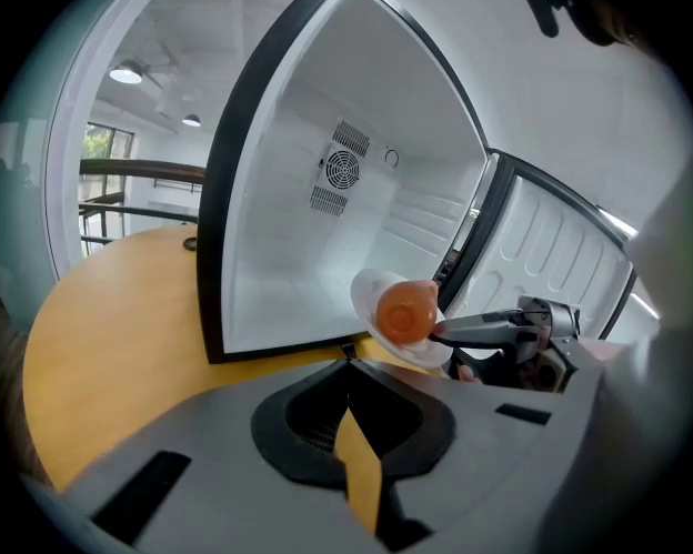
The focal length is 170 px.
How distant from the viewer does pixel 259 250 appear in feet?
1.057

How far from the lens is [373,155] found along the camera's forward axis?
1.130ft

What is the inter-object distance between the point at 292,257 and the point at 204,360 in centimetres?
26.5

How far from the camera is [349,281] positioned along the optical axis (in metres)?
0.446

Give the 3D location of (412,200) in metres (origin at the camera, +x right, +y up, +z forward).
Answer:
(0.166, 0.194, 0.385)

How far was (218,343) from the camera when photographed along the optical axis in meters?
0.152

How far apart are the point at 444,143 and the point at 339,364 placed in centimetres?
42.9

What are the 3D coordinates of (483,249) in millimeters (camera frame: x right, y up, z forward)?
(263, 54, 268)

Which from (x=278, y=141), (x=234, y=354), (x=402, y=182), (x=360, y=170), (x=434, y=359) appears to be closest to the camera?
(x=434, y=359)

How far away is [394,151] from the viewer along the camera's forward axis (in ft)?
1.188

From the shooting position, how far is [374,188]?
394 millimetres

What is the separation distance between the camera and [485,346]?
0.121 meters

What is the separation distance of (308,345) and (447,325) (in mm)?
190

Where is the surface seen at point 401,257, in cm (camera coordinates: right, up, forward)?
(13.9, 5.1, 41.0)

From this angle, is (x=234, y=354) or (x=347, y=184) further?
(x=347, y=184)

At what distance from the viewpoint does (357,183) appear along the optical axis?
36.3cm

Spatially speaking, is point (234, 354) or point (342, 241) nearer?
point (234, 354)

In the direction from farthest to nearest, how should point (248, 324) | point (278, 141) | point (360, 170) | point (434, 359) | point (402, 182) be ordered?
point (402, 182) > point (360, 170) > point (278, 141) > point (248, 324) > point (434, 359)

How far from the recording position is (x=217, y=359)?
0.160m

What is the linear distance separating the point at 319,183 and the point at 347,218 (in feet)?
0.364

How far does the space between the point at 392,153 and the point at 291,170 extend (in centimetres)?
26.2

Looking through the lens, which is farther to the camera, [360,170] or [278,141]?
[360,170]

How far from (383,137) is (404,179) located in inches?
4.80
